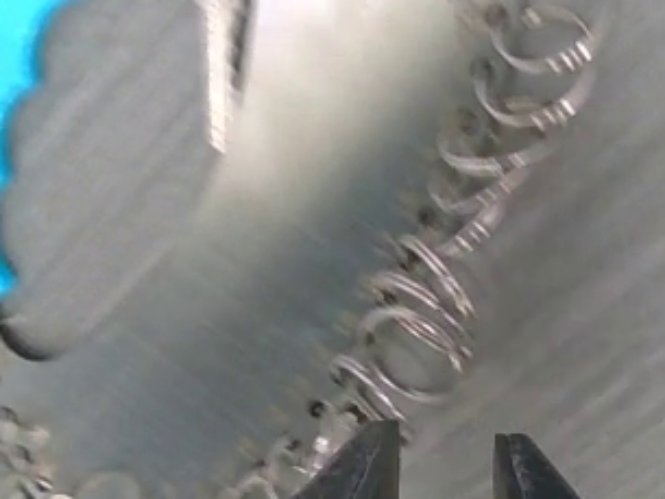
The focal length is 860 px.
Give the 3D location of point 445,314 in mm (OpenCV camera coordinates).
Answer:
(23, 13, 169)

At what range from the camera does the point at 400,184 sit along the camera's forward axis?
0.170 metres

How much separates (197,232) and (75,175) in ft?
0.105

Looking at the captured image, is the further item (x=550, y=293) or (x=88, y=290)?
(x=88, y=290)

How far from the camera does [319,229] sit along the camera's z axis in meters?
0.178

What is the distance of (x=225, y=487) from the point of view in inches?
7.63

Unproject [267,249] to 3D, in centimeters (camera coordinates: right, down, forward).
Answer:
(-1.3, 0.0, 18.3)

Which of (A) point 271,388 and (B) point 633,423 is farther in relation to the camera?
(A) point 271,388

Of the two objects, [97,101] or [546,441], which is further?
[97,101]

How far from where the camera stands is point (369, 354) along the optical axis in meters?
0.176

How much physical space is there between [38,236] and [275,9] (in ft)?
0.252

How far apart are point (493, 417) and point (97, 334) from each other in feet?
0.306

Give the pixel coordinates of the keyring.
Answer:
[301,157]

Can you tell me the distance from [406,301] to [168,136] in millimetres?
62

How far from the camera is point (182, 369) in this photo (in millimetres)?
195

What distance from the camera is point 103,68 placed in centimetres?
19.4

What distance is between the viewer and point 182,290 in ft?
0.631

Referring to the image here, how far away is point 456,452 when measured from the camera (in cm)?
17.1
